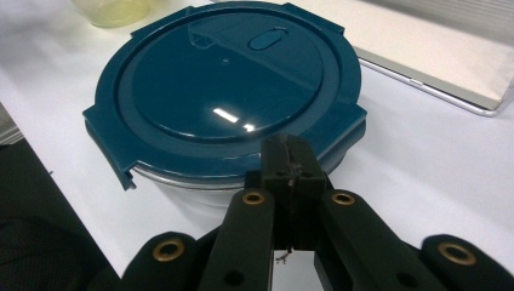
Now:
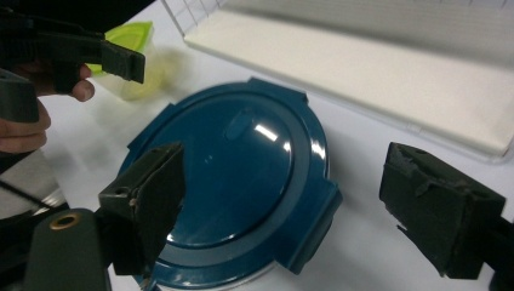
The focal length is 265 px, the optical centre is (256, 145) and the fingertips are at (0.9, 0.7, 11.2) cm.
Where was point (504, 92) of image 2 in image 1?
[496, 58]
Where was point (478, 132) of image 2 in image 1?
[476, 86]
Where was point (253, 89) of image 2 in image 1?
[288, 12]
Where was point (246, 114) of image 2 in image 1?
[276, 32]
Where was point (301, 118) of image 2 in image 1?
[335, 46]
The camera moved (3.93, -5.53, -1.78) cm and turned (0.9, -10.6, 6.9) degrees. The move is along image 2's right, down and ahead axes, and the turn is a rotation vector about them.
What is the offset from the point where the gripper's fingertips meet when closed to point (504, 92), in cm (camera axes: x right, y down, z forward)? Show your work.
Match in image 1: (496, 58)
Lens distortion: small
Corrected for the turn = (496, 58) rotated by (-0.9, 10.6, -6.9) degrees = (586, 7)
Disparity in y = 7 - 92 = -85 px
Pixels from centre = 7 - 145 = -138 px
Depth = (focal length × move down - pixels from centre × move ahead) / disparity = (265 × (-5.53) - (-138) × (-1.78)) / (-85) = (-1465.45 - 245.64) / (-85) = -1711.09 / (-85) = 20.1 cm
Right of the camera ≈ 19.0 cm
Down from the camera ≈ -4.0 cm
From the fingertips = (right, down, depth) - fingertips = (19.0, -4.0, 20.1) - (0.9, 0.7, 11.2) = (18.1, -4.7, 8.9) cm
If I closed now, would that point be between the fingertips? no
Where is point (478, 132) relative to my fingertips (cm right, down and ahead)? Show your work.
Match in image 1: (476, 86)
Lens distortion: small
Corrected for the turn = (476, 86) rotated by (-0.9, 10.6, -6.9) degrees = (562, 45)
Disparity in y = 45 - 132 = -87 px
Pixels from centre = 45 - 145 = -100 px
Depth = (focal length × move down - pixels from centre × move ahead) / disparity = (265 × (-5.53) - (-100) × (-1.78)) / (-87) = (-1465.45 - 178) / (-87) = -1643.45 / (-87) = 18.9 cm
Right of the camera ≈ 16.0 cm
Down from the camera ≈ -0.9 cm
From the fingertips = (right, down, depth) - fingertips = (16.0, -0.9, 18.9) - (0.9, 0.7, 11.2) = (15.1, -1.6, 7.7) cm
If I closed now, would that point be between the fingertips? no
